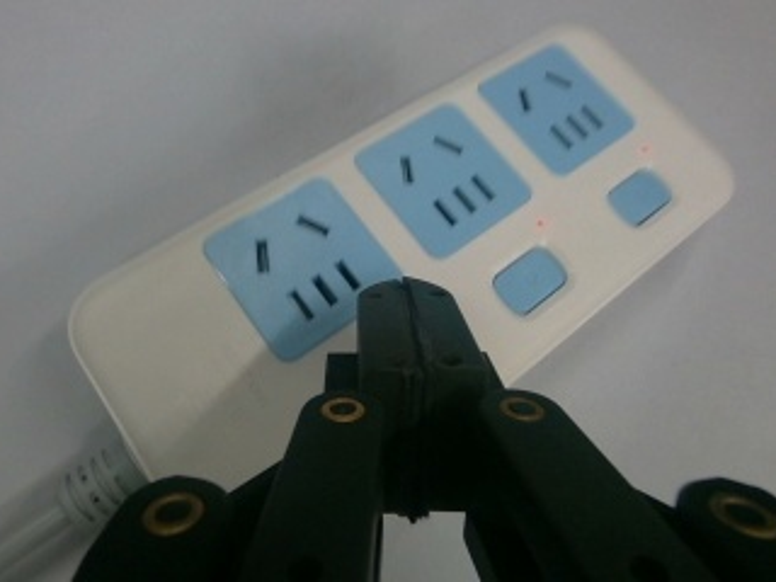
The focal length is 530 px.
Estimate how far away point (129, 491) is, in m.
0.11
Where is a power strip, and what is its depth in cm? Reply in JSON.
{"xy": [520, 190], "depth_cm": 13.3}
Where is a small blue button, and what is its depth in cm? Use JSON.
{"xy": [532, 277], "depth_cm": 12.5}
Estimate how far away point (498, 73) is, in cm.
14.5
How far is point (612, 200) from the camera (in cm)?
13.5
